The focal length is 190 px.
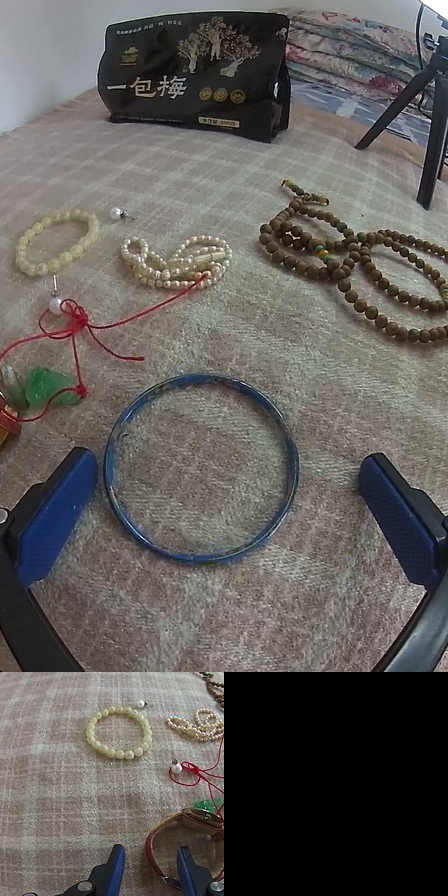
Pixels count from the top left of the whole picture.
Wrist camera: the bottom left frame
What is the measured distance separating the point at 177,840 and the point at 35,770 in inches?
4.93

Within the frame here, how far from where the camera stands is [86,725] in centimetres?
16.9

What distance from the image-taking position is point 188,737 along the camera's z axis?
16.5cm

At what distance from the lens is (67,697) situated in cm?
18.6

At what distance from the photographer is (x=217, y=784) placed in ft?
0.474

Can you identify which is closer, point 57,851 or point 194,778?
point 57,851

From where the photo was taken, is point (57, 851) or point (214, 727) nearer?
point (57, 851)

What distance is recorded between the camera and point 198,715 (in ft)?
0.573

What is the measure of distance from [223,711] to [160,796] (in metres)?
0.139

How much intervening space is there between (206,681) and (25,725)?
22.7 cm

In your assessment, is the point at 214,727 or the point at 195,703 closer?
the point at 214,727

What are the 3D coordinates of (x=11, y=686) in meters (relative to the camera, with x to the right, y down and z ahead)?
(-0.139, -0.131, 0.203)

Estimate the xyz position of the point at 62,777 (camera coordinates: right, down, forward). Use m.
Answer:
(-0.039, -0.005, 0.147)

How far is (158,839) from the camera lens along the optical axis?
0.128 m

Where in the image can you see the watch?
(188, 842)

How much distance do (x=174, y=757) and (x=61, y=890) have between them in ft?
0.453

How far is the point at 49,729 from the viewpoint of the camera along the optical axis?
167mm

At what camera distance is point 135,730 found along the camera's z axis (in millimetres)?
167
